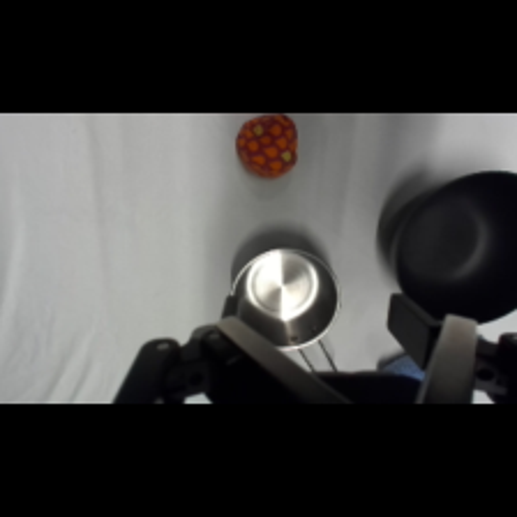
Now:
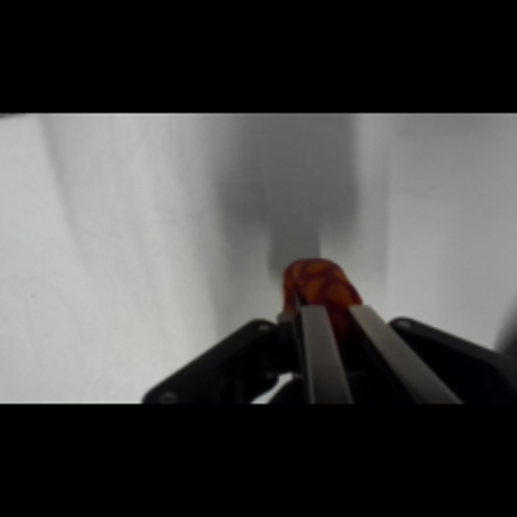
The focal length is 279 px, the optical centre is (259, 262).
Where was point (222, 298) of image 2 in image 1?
[208, 153]
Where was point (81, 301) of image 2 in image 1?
[109, 140]
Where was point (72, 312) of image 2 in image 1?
[101, 149]
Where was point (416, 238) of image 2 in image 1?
[336, 129]
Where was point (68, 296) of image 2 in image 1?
[100, 135]
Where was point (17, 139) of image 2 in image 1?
out of view
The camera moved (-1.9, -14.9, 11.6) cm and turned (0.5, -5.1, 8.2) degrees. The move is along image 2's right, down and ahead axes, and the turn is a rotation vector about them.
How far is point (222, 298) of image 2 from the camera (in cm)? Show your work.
Same point in image 1: (208, 153)
Lens distortion: small
Corrected for the turn = (208, 153) rotated by (-0.5, 5.1, -8.2) degrees = (219, 164)
Disparity in y = 164 - 298 = -134 px
Pixels from centre = 164 - 262 = -98 px
Depth = (focal length · move down - pixels from centre · move ahead) / disparity = (279 · (-14.9) - (-98) · 11.6) / (-134) = (-4157.1 - (-1136.8)) / (-134) = -3020.3 / (-134) = 22.5 cm
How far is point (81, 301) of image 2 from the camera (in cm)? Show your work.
Same point in image 1: (109, 140)
Lens distortion: small
Corrected for the turn = (109, 140) rotated by (-0.5, 5.1, -8.2) degrees = (125, 168)
Disparity in y = 168 - 301 = -133 px
Pixels from centre = 168 - 262 = -94 px
Depth = (focal length · move down - pixels from centre · move ahead) / disparity = (279 · (-14.9) - (-94) · 11.6) / (-133) = (-4157.1 - (-1090.4)) / (-133) = -3066.7 / (-133) = 23.1 cm
